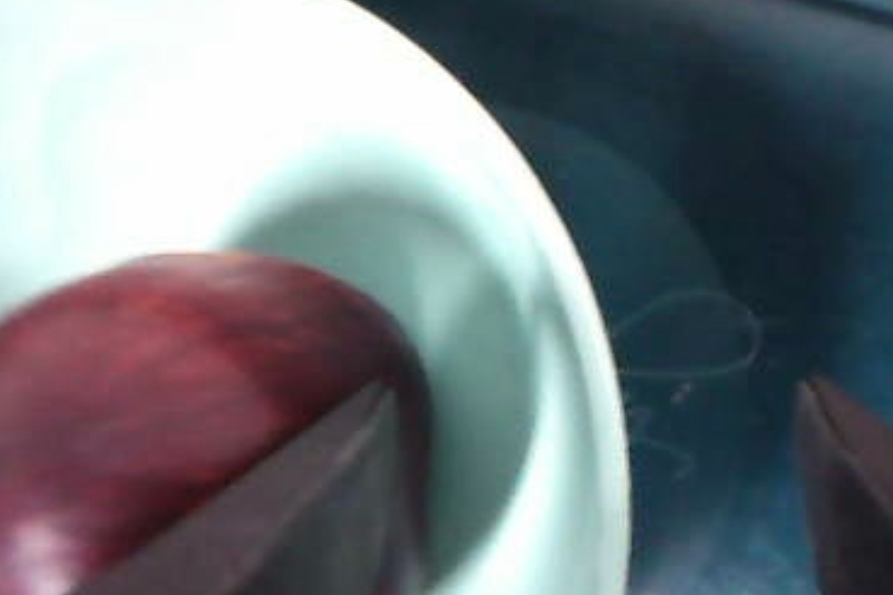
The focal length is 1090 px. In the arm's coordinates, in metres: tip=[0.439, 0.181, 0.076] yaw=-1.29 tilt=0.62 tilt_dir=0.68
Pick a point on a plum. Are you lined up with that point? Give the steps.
Plum: pixel (139, 424)
Spot straight below the gripper: (601, 418)
Error right in the image: about -0.043 m
Error up in the image: about -0.001 m
Image right, in the arm's axes = (cos(yaw), sin(yaw)) = (cos(-1.29), sin(-1.29)) = (0.277, -0.961)
Image up, in the arm's axes = (-sin(yaw), cos(yaw)) = (0.961, 0.277)
Move = error right * image right + error up * image up = -0.043 * (0.277, -0.961) + (-0.001) * (0.961, 0.277) = (-0.013, 0.041) m
Goal = tip + move = (0.439, 0.181) + (-0.013, 0.041) = (0.426, 0.222) m
Distance to move = sqrt((-0.013)^2 + 0.041^2) = 0.043 m
Lined up (within 0.02 m)? 0.043 >= 0.02, so no
